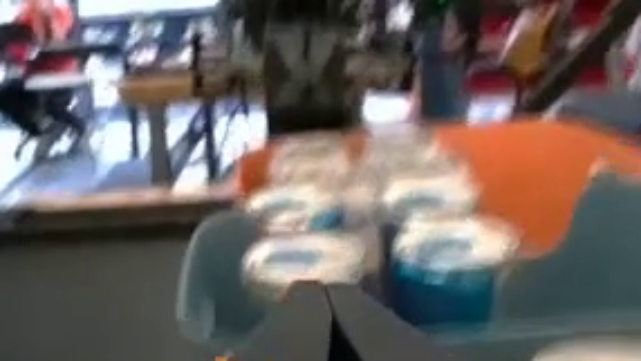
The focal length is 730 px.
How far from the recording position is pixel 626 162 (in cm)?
54.1

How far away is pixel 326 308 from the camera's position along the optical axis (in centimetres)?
9.4

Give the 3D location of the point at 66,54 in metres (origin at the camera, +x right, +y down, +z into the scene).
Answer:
(-1.427, -0.702, 3.962)

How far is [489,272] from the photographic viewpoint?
0.279 metres

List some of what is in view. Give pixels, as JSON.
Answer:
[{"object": "table", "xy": [162, 86]}]

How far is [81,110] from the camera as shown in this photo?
3.861 metres

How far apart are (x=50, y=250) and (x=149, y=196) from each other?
15.6cm

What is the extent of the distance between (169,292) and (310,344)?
53.3cm

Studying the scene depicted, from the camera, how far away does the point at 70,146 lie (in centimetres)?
390.7

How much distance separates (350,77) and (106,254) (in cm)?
29.5

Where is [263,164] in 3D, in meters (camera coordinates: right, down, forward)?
(-0.043, -0.011, 0.532)

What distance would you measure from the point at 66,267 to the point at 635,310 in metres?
0.479

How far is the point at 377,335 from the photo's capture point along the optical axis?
8.5 centimetres

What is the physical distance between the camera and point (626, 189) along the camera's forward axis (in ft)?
1.485

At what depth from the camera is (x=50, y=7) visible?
3.942 metres
